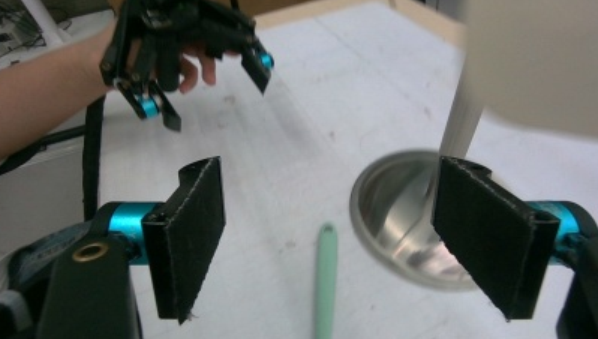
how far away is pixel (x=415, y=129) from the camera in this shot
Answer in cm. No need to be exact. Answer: Approx. 37 centimeters.
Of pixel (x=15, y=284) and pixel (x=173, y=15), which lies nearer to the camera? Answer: Pixel (x=173, y=15).
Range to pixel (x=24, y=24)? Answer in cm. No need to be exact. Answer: Approx. 219 centimeters.
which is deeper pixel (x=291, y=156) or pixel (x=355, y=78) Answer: Pixel (x=355, y=78).
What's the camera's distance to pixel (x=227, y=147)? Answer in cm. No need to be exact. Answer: Approx. 38 centimeters.
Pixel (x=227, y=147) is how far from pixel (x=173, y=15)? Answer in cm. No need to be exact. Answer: Approx. 15 centimeters.
